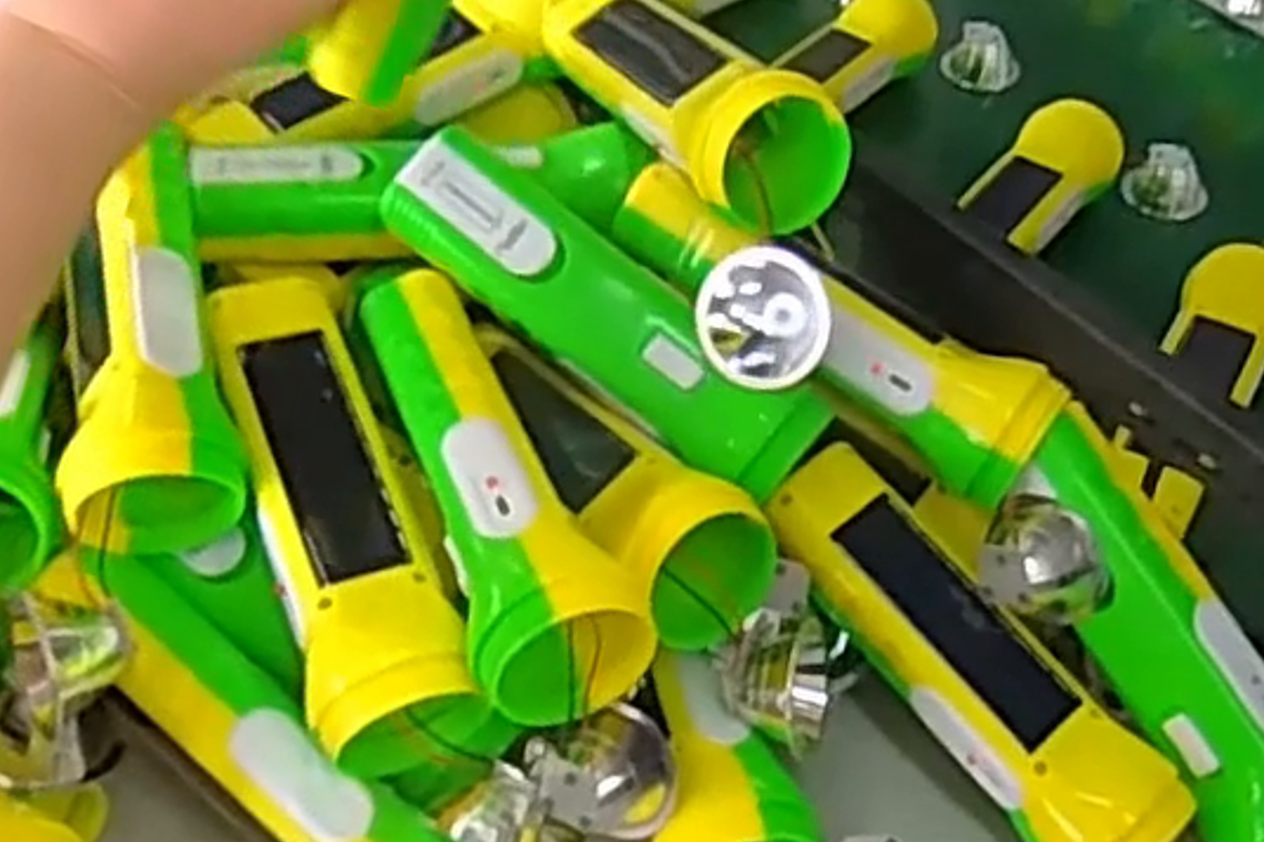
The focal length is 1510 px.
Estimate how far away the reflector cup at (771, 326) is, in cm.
49.0
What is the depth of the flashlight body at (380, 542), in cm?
47.2
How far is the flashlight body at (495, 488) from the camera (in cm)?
45.7
